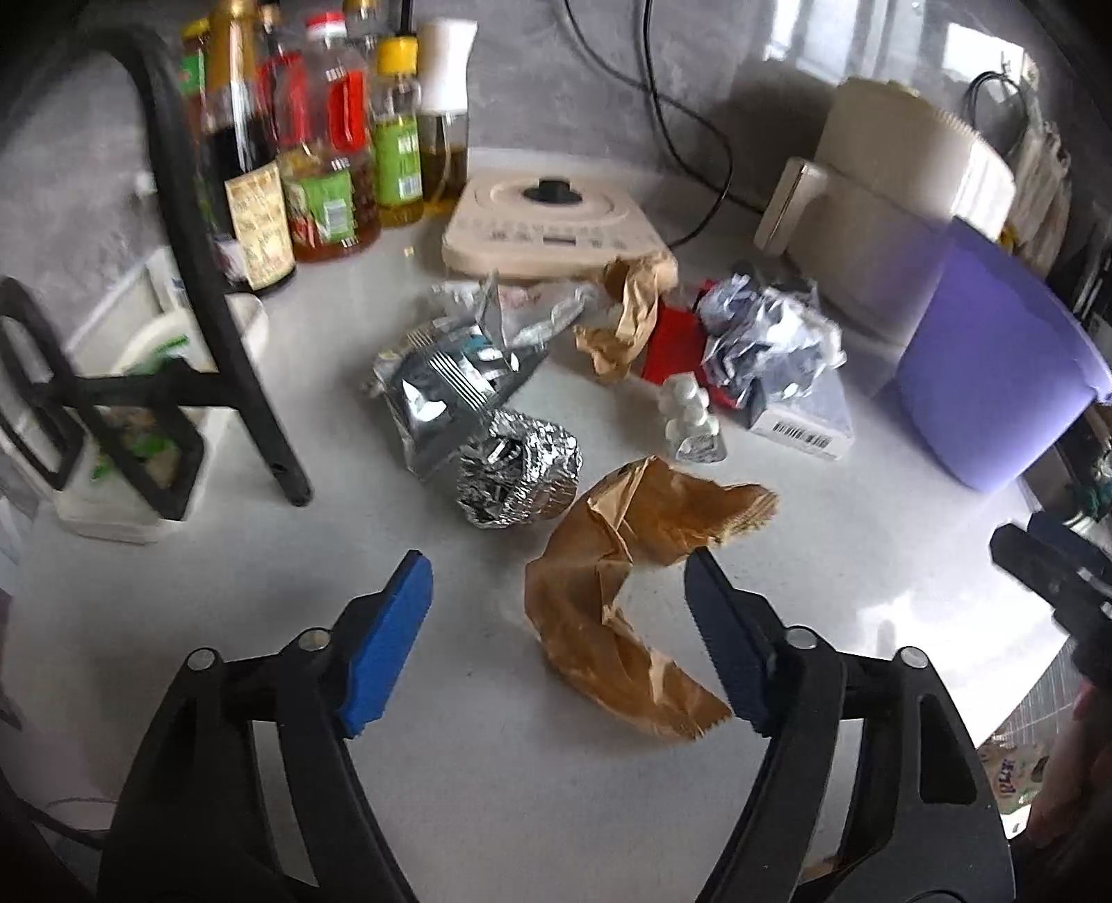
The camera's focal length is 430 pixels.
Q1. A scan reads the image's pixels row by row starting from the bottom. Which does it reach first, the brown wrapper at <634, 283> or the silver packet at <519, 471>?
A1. The silver packet

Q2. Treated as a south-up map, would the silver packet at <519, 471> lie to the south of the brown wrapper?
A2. No

